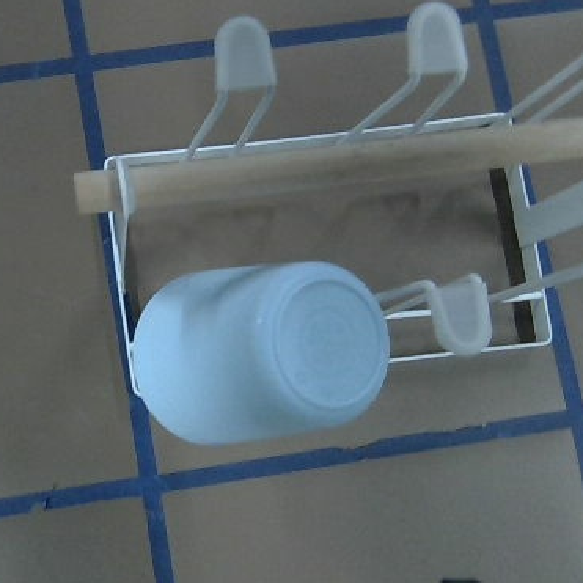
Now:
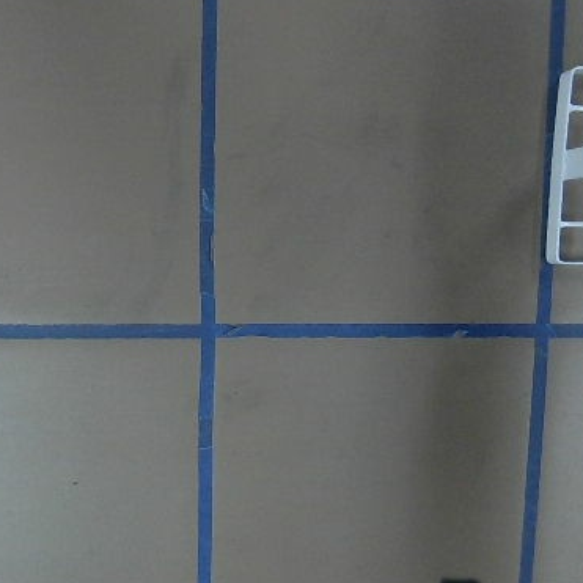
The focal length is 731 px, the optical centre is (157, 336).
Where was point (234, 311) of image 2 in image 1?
out of view
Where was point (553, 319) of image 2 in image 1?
[161, 468]
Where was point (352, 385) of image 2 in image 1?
out of view
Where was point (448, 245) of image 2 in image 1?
[4, 395]
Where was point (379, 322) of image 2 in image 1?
out of view
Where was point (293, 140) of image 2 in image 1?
out of view
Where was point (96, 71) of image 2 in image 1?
out of view
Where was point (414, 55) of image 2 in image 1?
out of view
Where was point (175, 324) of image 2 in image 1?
out of view
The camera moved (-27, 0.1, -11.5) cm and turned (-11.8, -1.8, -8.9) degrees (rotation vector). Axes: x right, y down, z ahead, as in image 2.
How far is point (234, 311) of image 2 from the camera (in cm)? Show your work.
Same point in image 1: out of view, so can't triangulate
Estimated depth ≈ 51.1 cm
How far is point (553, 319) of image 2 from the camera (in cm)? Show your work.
Same point in image 1: (161, 468)
Lens distortion: small
Corrected for the turn = (161, 468) rotated by (11.8, 1.8, 8.9) degrees = (175, 317)
Disparity in x = 175 - 553 = -378 px
Pixels from centre = 175 - 157 = 18 px
Depth = (focal length · move right - pixels from centre · move ahead) / disparity = (731 · (-27) - 18 · (-11.5)) / (-378) = (-19737 - (-207)) / (-378) = -19530 / (-378) = 51.7 cm
